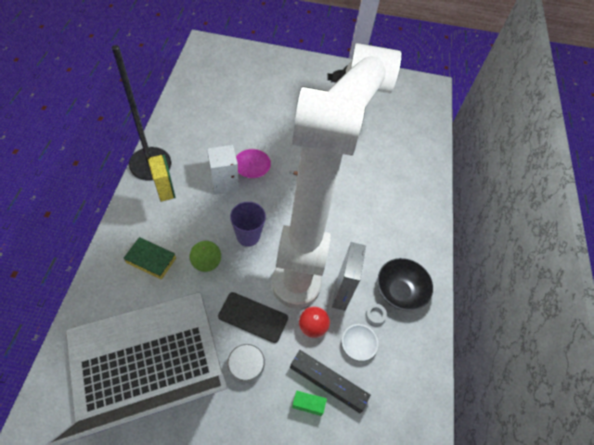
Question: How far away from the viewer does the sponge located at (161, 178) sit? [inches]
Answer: 41.7 inches

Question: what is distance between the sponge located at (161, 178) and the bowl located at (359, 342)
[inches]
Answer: 23.9 inches

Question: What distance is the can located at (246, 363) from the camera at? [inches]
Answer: 40.8 inches

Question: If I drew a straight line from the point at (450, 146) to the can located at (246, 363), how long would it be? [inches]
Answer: 36.8 inches

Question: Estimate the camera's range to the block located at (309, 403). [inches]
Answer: 39.3 inches

